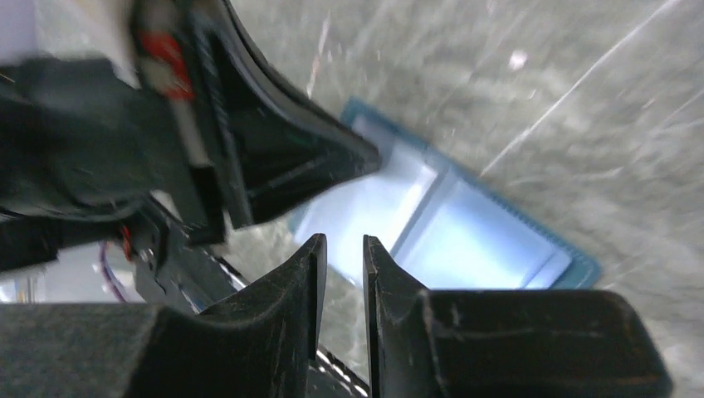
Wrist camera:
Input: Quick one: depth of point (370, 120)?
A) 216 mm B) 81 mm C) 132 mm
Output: A)
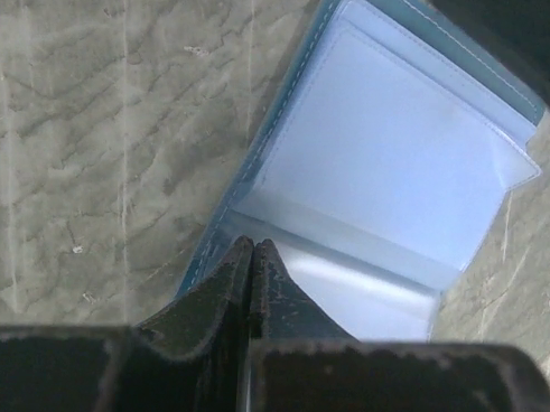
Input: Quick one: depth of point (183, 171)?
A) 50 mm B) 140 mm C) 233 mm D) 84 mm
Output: B)
